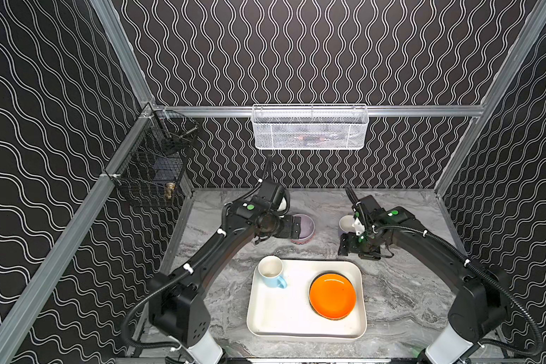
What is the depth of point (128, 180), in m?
0.84
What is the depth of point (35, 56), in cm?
53.5
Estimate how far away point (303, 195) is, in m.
1.20
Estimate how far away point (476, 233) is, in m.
1.01
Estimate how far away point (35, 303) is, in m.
0.50
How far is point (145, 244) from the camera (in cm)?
92.7
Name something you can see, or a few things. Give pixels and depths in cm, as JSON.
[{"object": "white wire mesh basket", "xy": [309, 127], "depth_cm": 61.7}, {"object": "black wire basket", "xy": [151, 170], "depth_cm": 96.6}, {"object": "aluminium frame corner post", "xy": [106, 15], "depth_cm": 71.5}]
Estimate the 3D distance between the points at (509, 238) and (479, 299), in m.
0.53
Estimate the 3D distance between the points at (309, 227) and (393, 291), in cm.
37.9
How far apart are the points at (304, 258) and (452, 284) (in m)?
0.58
